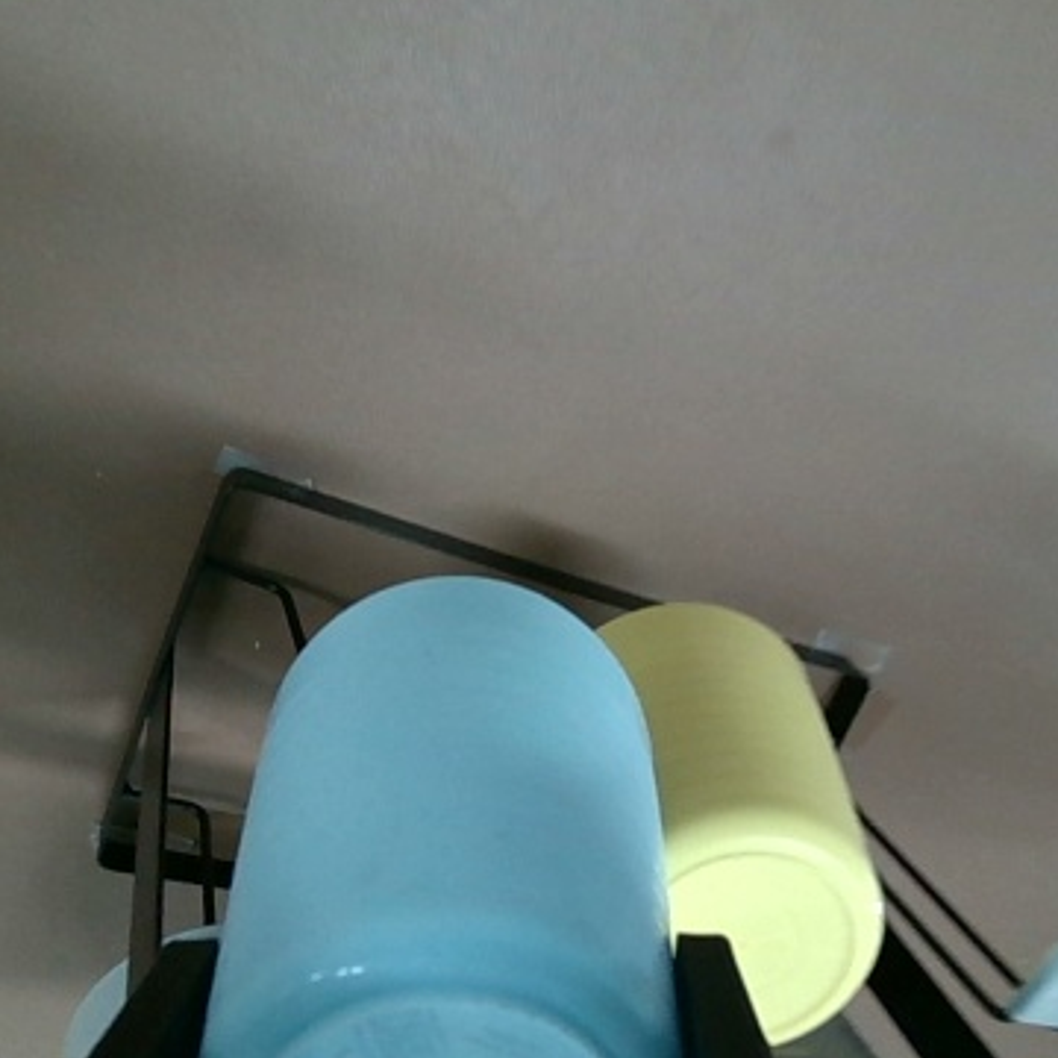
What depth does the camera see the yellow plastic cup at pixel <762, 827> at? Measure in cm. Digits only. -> 20.7
